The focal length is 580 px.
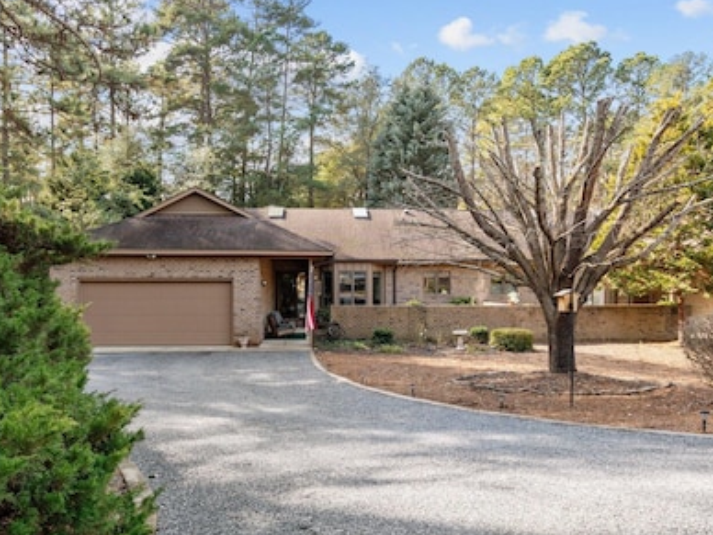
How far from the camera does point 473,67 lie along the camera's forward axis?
127ft

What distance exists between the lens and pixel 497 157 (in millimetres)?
10965

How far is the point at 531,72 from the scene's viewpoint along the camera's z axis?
37.6 meters

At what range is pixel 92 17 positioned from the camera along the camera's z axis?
413 inches

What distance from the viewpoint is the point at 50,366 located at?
4.08 meters

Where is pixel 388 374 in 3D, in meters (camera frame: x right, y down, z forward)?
(0.64, 2.17, 11.63)

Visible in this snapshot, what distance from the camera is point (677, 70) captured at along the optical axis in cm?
3876

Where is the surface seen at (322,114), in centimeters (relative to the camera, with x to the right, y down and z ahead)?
(-203, -892, 3457)

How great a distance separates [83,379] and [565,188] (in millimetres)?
8777

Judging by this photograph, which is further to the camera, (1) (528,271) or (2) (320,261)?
(2) (320,261)

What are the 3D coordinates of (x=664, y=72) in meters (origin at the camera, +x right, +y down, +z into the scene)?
(19.74, -12.43, 38.38)

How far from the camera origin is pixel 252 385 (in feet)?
33.7

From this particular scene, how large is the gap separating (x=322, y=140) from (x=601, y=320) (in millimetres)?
21828

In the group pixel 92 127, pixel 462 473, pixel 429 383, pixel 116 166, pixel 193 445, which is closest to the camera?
pixel 462 473

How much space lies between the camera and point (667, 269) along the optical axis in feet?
56.7

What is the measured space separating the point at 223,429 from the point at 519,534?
4.17 meters

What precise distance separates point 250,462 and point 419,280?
16.6 m

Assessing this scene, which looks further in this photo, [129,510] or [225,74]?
[225,74]

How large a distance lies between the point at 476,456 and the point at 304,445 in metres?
1.81

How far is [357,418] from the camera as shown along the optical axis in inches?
298

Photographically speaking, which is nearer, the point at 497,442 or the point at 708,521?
the point at 708,521

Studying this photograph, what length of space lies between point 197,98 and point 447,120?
14335mm

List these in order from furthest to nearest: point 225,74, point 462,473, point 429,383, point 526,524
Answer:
1. point 225,74
2. point 429,383
3. point 462,473
4. point 526,524
